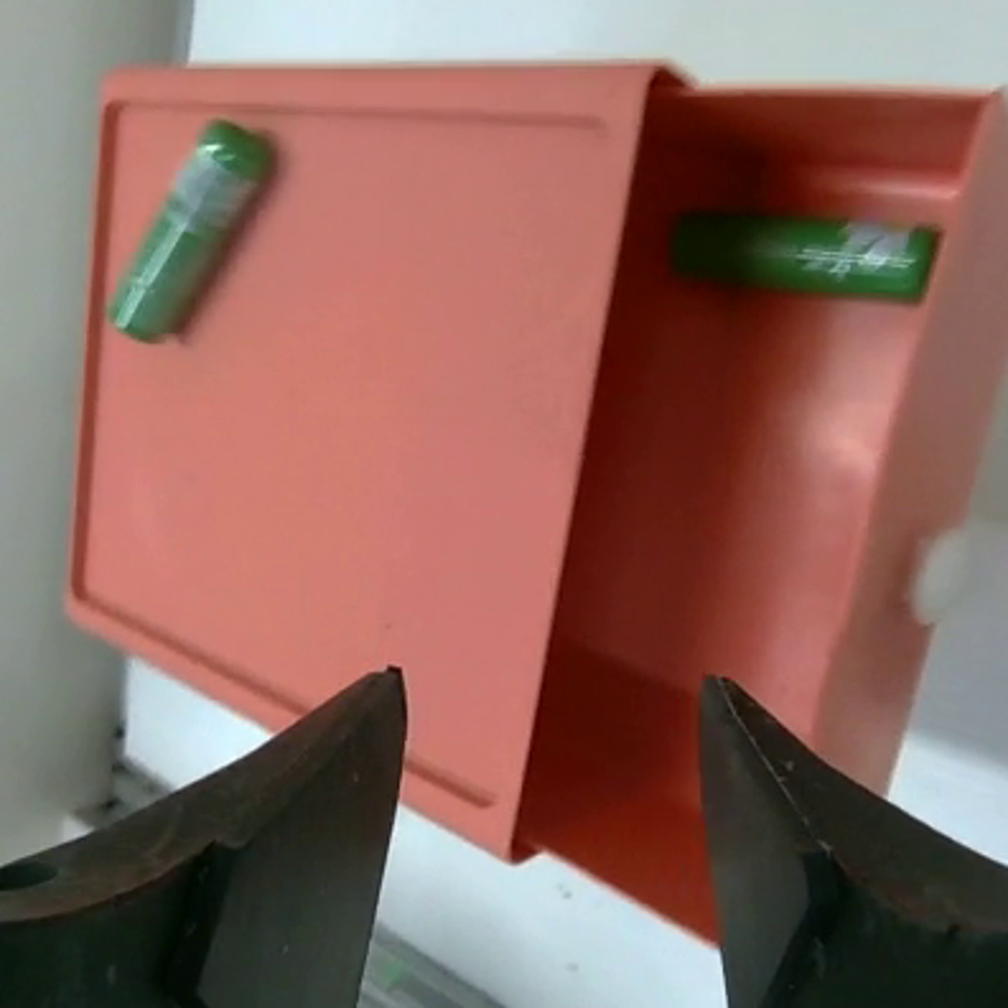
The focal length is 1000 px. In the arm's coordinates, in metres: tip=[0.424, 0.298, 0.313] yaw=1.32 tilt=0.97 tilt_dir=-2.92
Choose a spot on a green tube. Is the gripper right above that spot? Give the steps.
Green tube: at (232, 159)
Spot straight below the gripper: (987, 592)
Gap right in the image ≈ -0.144 m
Gap up in the image ≈ 0.124 m
Image right, in the arm's axes = (cos(yaw), sin(yaw)) = (cos(1.32), sin(1.32)) = (0.248, 0.969)
Image up, in the arm's axes = (-sin(yaw), cos(yaw)) = (-0.969, 0.248)
Move = gap right · image right + gap up · image up = -0.144 · (0.248, 0.969) + 0.124 · (-0.969, 0.248) = (-0.156, -0.109) m
Goal = tip + move = (0.424, 0.298) + (-0.156, -0.109) = (0.268, 0.189) m
Length of the move = √((-0.156)² + (-0.109)²) = 0.190 m
Lined up (within 0.02 m)? 0.190 ≥ 0.02, so no
